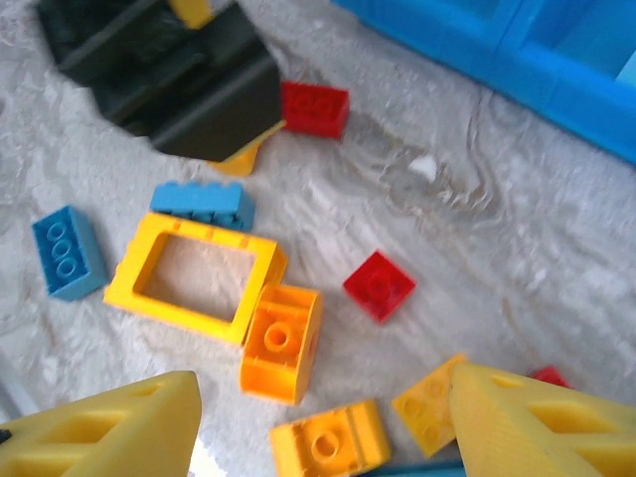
<question>In 3D, how far are the fingertips from the small light blue plastic brick @ (x=72, y=260)? No need to be exact. Don't use digits.</question>
<answer>ten inches</answer>
